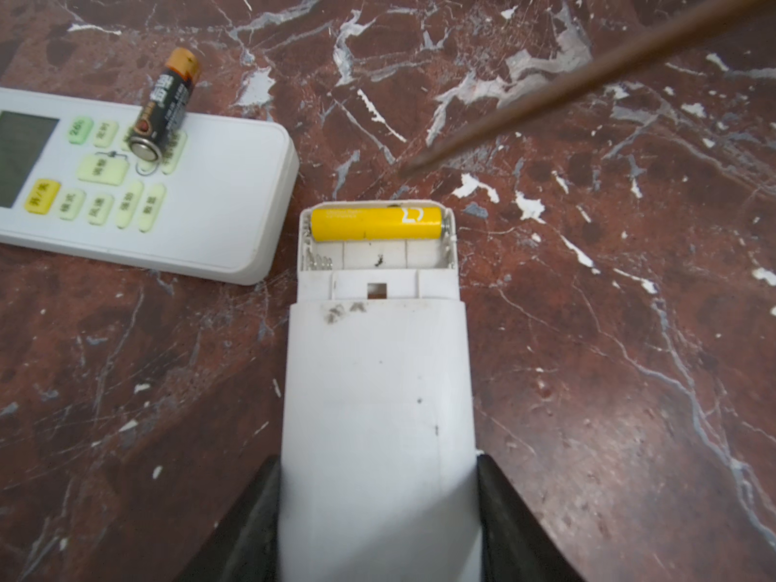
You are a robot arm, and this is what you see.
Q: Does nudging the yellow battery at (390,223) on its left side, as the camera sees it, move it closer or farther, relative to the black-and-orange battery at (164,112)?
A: farther
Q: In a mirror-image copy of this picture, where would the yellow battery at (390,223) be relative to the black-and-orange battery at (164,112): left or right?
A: left
